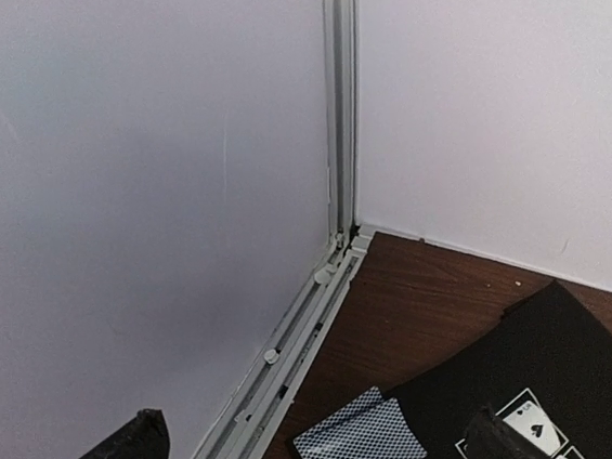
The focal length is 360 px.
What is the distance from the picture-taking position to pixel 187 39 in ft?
0.62

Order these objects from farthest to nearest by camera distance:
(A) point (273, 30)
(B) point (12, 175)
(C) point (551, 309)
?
(C) point (551, 309), (A) point (273, 30), (B) point (12, 175)

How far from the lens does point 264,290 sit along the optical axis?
0.38 m

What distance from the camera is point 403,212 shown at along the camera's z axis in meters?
0.48

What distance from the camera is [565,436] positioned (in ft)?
0.78

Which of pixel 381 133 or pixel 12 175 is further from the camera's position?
pixel 381 133

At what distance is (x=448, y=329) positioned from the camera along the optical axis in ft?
1.18

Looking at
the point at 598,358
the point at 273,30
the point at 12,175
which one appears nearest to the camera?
the point at 12,175

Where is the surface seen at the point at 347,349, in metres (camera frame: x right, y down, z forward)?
(0.041, 0.120, 0.350)

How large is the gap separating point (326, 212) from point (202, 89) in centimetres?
30.8

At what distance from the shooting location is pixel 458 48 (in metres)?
0.33

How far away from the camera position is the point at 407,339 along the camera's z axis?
35.3cm

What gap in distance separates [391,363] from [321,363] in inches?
2.73

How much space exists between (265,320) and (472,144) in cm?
31.1

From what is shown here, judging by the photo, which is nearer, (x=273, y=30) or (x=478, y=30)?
(x=273, y=30)

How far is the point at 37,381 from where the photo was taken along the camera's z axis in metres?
0.14

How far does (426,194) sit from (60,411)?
0.44 meters

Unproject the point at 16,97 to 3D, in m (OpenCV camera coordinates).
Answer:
(-0.116, -0.055, 0.109)

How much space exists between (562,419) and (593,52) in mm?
364

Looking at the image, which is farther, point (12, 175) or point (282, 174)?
point (282, 174)

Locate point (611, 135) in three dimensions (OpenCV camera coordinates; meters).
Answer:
(0.332, -0.109, 0.294)

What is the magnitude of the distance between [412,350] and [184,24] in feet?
1.11

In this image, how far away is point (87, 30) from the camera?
0.13 meters
